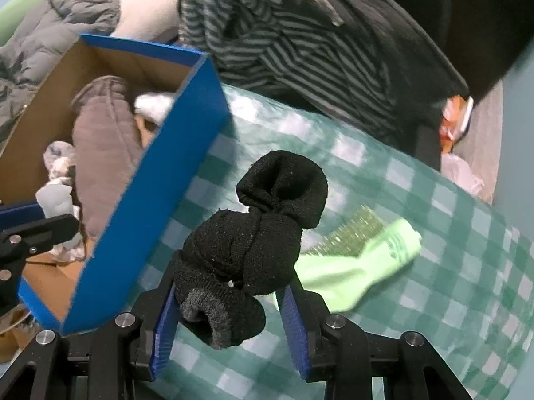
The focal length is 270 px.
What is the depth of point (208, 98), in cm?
26.3
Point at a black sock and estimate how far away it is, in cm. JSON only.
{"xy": [258, 242], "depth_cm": 9.8}
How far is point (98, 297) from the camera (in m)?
0.23
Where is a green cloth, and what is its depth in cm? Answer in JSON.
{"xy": [365, 264], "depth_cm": 22.4}
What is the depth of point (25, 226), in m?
0.12
